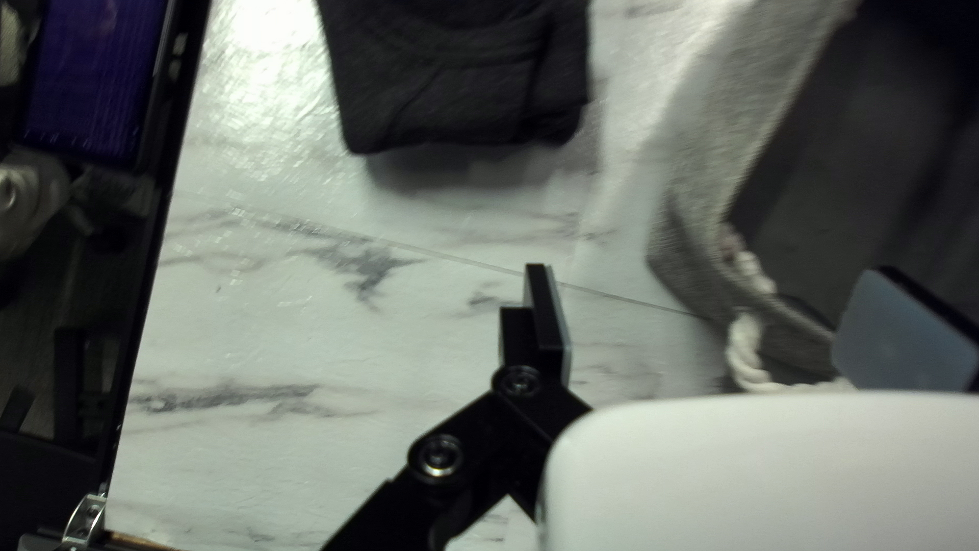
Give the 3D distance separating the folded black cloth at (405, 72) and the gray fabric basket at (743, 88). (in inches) 8.4
